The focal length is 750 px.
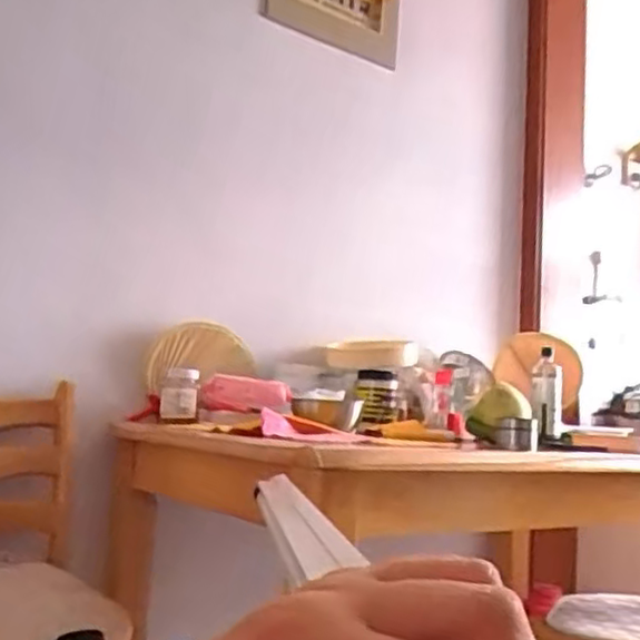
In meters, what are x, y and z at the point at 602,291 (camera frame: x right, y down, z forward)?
(0.975, -0.100, 2.580)

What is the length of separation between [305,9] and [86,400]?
121.0cm

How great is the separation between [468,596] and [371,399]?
61.90 inches

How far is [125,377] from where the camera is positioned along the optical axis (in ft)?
5.494

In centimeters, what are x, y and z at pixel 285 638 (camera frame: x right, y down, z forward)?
(-0.9, 8.0, 18.9)

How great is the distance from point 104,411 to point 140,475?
0.839ft

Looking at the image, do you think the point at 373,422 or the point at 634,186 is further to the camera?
the point at 634,186

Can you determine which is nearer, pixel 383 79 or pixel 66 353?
pixel 66 353

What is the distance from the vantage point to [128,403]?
1639 mm

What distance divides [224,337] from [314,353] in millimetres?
246

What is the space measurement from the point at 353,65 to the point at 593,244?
43.67 inches

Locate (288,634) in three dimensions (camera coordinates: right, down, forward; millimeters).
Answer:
(-8, 79, 189)

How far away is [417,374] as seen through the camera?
1.890 m

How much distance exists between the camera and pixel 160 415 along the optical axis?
1548mm

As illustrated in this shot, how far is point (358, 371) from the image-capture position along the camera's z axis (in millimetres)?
1768

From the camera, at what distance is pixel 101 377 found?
1682mm

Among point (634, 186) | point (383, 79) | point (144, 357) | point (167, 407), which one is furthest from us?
point (634, 186)

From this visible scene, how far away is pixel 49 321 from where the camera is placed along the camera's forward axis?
180.4 centimetres

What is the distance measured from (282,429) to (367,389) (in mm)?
587

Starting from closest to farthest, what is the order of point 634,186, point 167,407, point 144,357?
point 167,407
point 144,357
point 634,186

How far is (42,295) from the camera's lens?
1856mm

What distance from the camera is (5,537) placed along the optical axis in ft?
4.431

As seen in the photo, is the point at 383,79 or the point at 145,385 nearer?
the point at 145,385
